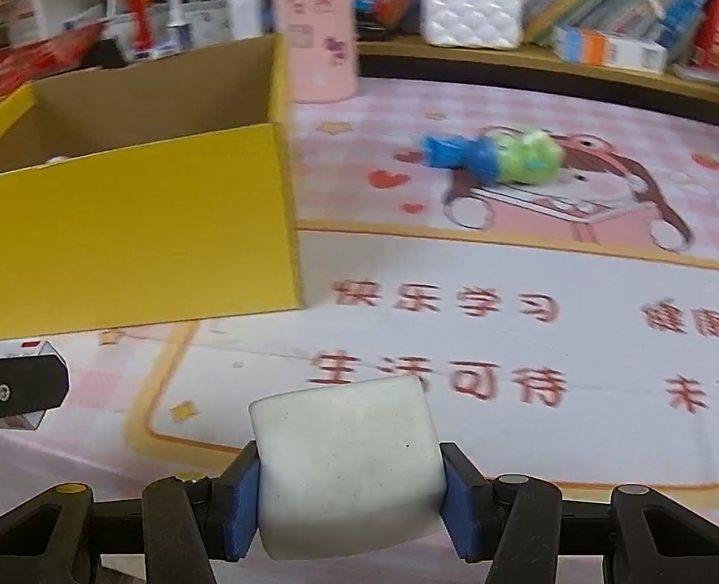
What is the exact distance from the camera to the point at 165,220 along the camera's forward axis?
0.897 ft

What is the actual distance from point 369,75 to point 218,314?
0.509m

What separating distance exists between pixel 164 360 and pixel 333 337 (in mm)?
97

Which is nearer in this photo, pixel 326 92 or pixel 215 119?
pixel 215 119

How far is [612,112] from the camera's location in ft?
1.947

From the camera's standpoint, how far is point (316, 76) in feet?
1.906

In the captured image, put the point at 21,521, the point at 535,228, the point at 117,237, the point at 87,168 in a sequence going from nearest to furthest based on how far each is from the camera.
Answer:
1. the point at 21,521
2. the point at 87,168
3. the point at 117,237
4. the point at 535,228

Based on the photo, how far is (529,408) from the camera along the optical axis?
0.864ft

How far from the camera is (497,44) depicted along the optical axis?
0.639 m

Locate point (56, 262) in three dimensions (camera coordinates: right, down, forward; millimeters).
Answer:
(-172, -19, 279)

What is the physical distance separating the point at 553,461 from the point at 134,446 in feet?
0.669

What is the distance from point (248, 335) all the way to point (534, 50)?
22.63 inches

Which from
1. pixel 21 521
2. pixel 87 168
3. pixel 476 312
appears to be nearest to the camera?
pixel 21 521

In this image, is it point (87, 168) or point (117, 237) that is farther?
point (117, 237)

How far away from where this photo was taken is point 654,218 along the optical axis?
1.324 ft

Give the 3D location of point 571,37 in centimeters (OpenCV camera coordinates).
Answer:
(26.8, -32.4, 60.6)

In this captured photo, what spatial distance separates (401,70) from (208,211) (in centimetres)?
50.8

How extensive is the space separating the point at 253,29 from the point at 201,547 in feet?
2.361

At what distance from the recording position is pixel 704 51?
0.613 m

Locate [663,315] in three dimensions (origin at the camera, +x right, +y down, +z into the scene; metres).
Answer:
(0.195, 0.013, 0.314)

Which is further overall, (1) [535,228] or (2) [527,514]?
(1) [535,228]

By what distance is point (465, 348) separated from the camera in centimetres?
29.7

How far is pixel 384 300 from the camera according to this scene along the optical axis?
13.01 inches
